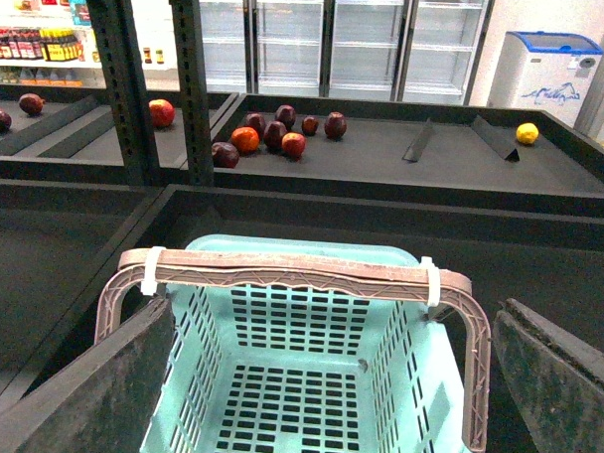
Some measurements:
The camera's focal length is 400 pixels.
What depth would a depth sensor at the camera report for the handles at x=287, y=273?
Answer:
About 28.5 centimeters from the camera.
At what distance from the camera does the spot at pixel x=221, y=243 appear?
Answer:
The camera is 51.7 centimeters from the spot at pixel x=221, y=243.
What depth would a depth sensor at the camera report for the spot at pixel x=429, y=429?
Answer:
Maybe 35.3 centimeters.
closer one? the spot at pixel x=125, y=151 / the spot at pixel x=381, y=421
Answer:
Closer: the spot at pixel x=381, y=421
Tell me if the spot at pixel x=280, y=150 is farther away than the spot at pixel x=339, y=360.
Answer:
yes
